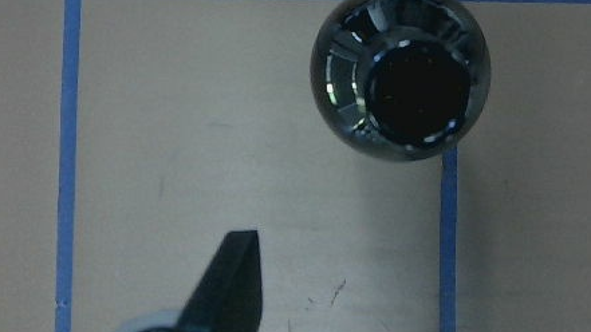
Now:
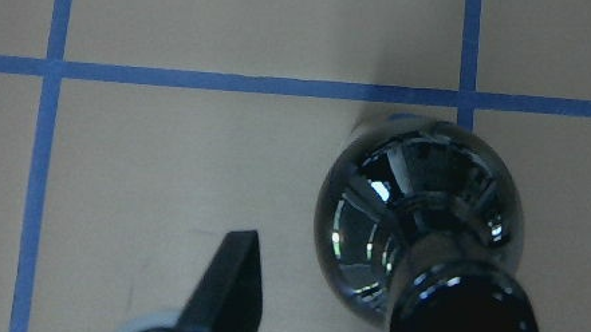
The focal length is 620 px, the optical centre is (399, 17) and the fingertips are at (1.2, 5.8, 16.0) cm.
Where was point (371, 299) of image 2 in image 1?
[366, 131]
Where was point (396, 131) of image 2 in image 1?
out of view
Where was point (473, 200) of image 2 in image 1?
[445, 40]
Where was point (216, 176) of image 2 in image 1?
[230, 74]
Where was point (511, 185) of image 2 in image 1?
[482, 43]
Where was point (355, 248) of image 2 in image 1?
[348, 94]
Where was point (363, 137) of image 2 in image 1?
[346, 1]
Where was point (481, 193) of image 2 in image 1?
[454, 39]
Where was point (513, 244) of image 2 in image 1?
[479, 87]
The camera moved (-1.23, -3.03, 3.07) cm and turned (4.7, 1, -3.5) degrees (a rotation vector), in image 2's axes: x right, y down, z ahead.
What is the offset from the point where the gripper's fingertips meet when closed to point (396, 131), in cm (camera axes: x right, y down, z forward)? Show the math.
Same point in image 1: out of view, so can't triangulate
Depth ≈ 21.1 cm
Right of the camera = (x − centre x) × depth ÷ focal length = (396 − 399) × 21.1 ÷ 620 = -0.1 cm
Down from the camera = (y − centre y) × depth ÷ focal length = (131 − 17) × 21.1 ÷ 620 = 3.9 cm
From the fingertips = (right, down, depth) − fingertips = (-0.1, 3.9, 21.1) − (1.2, 5.8, 16.0) = (-1.3, -1.9, 5.1) cm
Would the fingertips close on that exact spot? no
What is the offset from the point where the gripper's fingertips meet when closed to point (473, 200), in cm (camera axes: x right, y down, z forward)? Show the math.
Same point in image 1: (445, 40)
Lens distortion: small
Corrected for the turn = (445, 40) rotated by (-4.7, -1, 3.5) degrees = (431, 94)
Disparity in y = 94 − 200 = -106 px
Pixels from centre = 94 − 17 = 77 px
Depth = (focal length × move down − pixels from centre × move ahead) ÷ disparity = (620 × (-3.03) − 77 × 3.07) ÷ (-106) = (-1878.6 − 236.39) ÷ (-106) = -2114.99 ÷ (-106) = 20.0 cm
Right of the camera = (x − centre x) × depth ÷ focal length = (473 − 399) × 20.0 ÷ 620 = 2.4 cm
Down from the camera = (y − centre y) × depth ÷ focal length = (200 − 17) × 20.0 ÷ 620 = 5.9 cm
From the fingertips = (right, down, depth) − fingertips = (2.4, 5.9, 20.0) − (1.2, 5.8, 16.0) = (1.2, 0.1, 4.0) cm
Would the fingertips close on that exact spot? no
